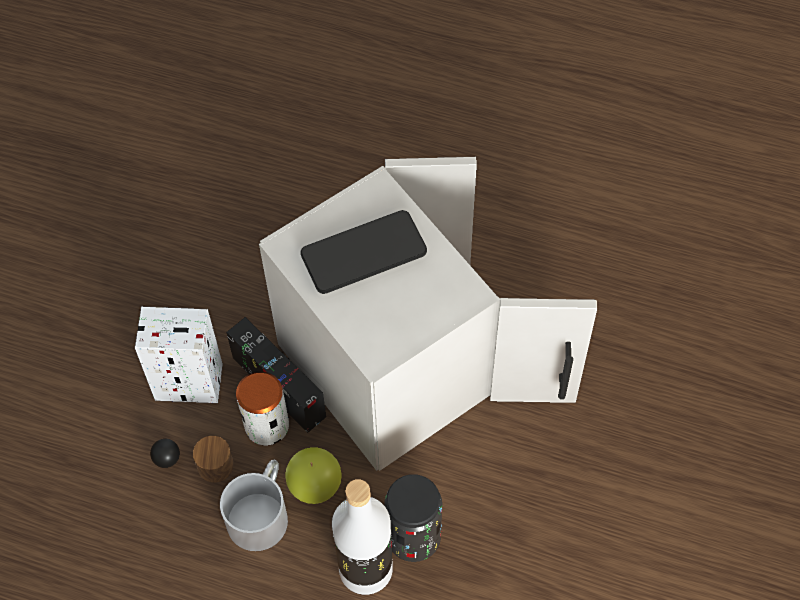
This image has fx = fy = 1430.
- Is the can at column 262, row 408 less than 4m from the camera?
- Yes
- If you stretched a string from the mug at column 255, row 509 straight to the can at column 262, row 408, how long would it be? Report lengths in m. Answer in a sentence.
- In the real scene, the mug at column 255, row 509 and the can at column 262, row 408 are separated by 0.16m, point to point.
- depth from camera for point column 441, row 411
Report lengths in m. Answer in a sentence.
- The camera sees point column 441, row 411 at a depth of 2.07m.
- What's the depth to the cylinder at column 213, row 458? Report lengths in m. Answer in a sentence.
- Measured from the camera, the cylinder at column 213, row 458 is 2.05m away.
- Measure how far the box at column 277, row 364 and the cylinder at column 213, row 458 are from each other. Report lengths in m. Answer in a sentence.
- Between the box at column 277, row 364 and the cylinder at column 213, row 458, the distance is 0.16m.
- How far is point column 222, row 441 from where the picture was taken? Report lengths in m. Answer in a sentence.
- The camera sees point column 222, row 441 at a depth of 2.06m.
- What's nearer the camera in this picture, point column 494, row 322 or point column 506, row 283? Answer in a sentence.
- Of point column 494, row 322 and point column 506, row 283, nearest the camera position is point column 494, row 322.
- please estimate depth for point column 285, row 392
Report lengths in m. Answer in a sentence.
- Judging by eye, point column 285, row 392 is 2.06m from the camera.
